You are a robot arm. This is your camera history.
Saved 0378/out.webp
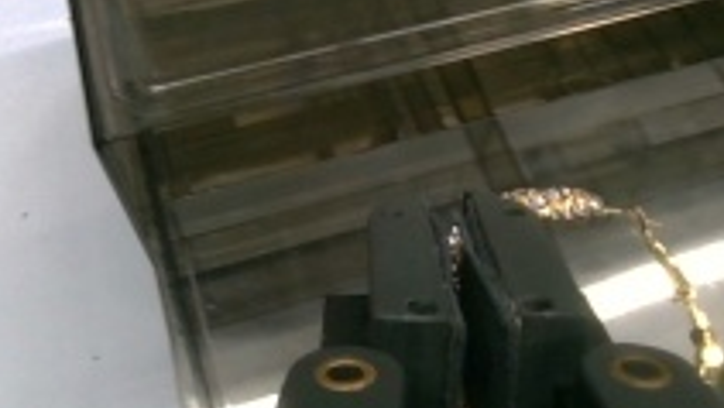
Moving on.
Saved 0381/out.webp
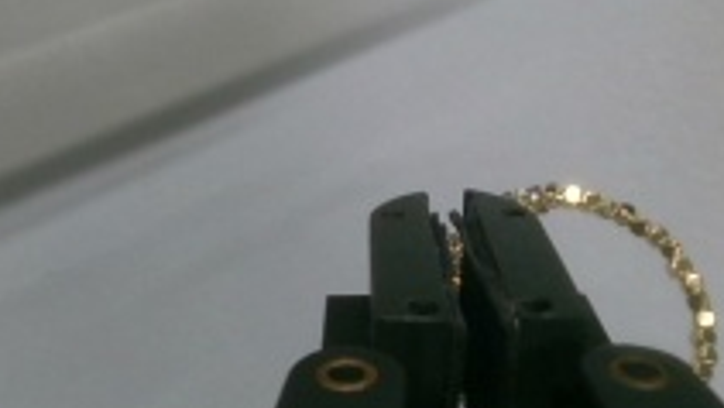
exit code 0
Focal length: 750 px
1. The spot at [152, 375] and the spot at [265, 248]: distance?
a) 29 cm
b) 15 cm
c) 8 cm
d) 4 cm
d
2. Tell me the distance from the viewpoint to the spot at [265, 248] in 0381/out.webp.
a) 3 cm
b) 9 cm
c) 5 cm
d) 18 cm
d
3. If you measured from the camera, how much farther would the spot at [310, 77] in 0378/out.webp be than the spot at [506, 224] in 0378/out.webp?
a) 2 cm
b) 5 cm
b
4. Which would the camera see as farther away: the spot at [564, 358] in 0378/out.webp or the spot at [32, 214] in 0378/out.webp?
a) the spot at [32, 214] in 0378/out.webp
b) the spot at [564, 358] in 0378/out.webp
a
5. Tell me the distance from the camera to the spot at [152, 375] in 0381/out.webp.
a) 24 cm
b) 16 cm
b
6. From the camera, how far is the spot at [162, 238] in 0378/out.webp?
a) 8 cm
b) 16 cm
b
